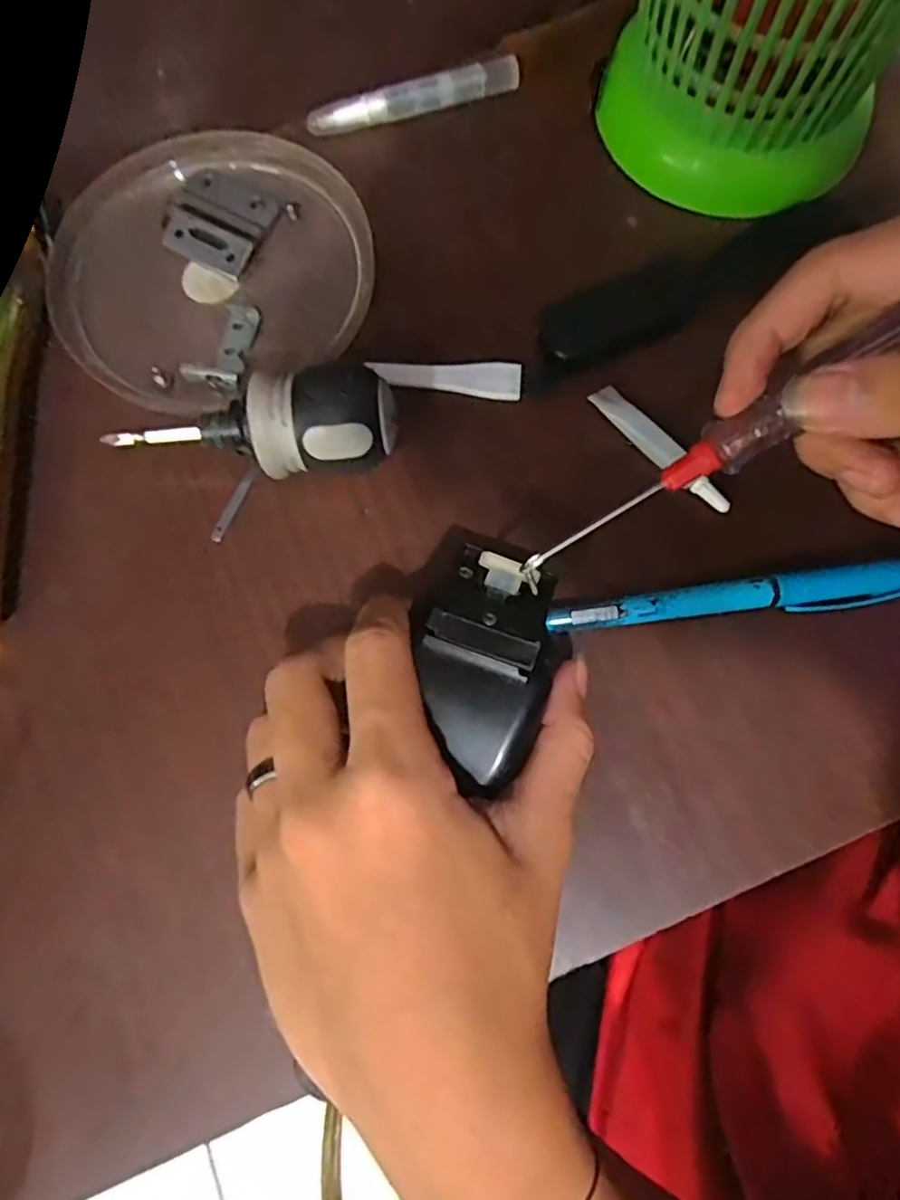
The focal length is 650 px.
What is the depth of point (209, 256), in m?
0.269
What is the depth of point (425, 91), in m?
0.288
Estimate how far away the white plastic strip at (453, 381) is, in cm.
26.4
